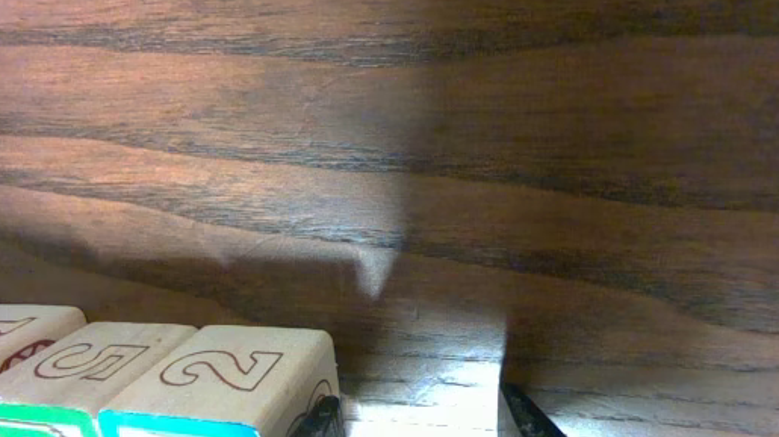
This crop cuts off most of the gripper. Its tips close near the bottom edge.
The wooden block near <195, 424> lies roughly 1.5 in from the fingertips.
